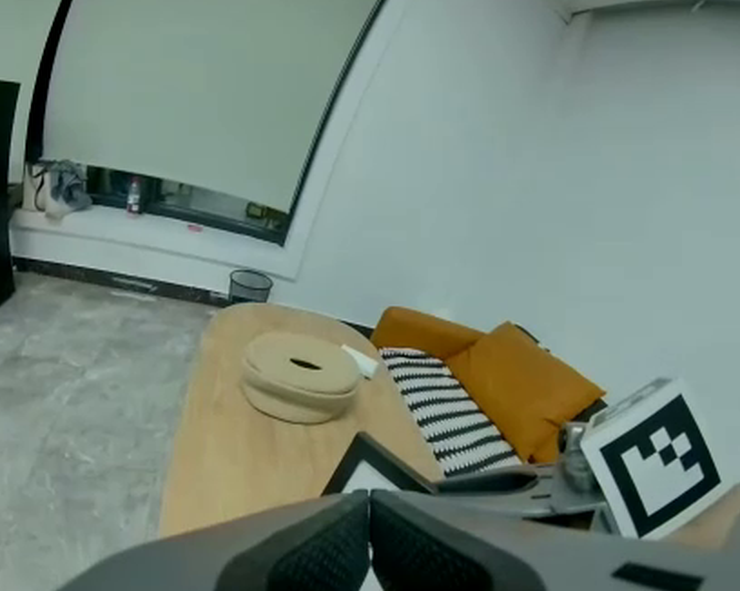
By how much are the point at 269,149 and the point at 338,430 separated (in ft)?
4.702

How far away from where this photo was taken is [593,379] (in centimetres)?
87.0

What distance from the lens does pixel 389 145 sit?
1.396 meters

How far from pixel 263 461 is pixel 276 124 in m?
1.532

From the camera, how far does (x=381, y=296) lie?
1.696 m

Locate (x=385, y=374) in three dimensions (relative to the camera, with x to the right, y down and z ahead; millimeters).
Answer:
(43, 216, 731)

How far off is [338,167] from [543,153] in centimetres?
111.9

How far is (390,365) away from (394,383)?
253mm

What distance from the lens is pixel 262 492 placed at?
31.0 centimetres

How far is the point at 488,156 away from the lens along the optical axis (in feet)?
4.910

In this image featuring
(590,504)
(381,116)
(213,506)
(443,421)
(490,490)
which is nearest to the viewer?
(590,504)

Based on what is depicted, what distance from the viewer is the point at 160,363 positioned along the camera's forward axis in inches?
37.37

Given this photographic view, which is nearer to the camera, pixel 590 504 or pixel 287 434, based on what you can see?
pixel 590 504

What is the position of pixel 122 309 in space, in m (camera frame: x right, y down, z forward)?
(-1.269, 0.010, 1.133)

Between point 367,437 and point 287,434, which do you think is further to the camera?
point 287,434

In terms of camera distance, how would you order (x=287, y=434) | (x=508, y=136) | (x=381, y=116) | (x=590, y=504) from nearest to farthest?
(x=590, y=504)
(x=287, y=434)
(x=381, y=116)
(x=508, y=136)

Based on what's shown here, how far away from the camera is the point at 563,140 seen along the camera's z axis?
1261mm

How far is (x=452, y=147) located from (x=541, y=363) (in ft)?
3.939

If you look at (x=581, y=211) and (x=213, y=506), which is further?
(x=581, y=211)

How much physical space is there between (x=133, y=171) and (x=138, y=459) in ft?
4.853

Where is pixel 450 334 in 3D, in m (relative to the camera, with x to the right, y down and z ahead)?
(0.330, 0.152, 1.087)

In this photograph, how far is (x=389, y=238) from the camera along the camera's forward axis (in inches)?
61.88

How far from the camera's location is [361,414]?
0.549 metres
